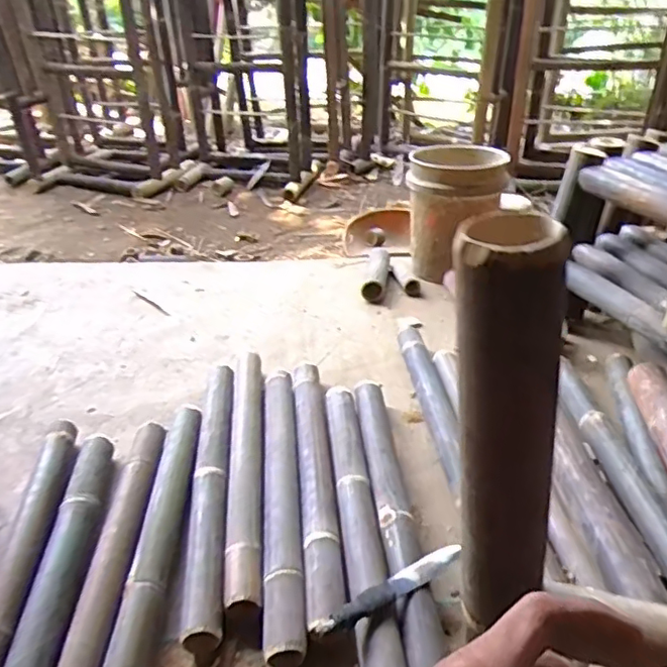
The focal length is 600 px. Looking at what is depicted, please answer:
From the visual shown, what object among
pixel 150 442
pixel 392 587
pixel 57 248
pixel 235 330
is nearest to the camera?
pixel 392 587

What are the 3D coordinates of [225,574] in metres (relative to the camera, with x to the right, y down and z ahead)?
(-0.164, 0.367, 0.907)

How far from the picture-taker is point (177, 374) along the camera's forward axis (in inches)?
56.29

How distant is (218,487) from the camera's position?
105.5 cm

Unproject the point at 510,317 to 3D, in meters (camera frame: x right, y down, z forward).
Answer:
(0.102, -0.009, 0.344)

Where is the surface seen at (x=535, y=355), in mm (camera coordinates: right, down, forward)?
(123, 13, 363)

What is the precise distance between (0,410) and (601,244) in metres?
1.456

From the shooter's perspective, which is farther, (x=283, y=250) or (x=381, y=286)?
(x=283, y=250)

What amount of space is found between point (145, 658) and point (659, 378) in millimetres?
1041

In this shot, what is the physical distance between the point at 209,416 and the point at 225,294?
65.0 cm

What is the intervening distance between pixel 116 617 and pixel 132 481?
26.5 centimetres

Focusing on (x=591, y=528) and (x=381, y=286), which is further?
(x=381, y=286)

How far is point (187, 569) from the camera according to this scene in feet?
2.994

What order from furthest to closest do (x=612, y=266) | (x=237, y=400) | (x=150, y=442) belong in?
(x=612, y=266) > (x=237, y=400) > (x=150, y=442)

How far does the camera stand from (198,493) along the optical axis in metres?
1.042

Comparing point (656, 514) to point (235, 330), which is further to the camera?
point (235, 330)

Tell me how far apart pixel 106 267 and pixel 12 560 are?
1.143 m

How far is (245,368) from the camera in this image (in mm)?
1357

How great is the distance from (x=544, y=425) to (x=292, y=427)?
0.835 meters

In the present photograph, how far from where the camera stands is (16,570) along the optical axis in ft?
3.000

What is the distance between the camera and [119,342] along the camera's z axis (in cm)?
148.7

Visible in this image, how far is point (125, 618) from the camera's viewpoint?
0.848 meters

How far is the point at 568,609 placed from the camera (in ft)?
0.930
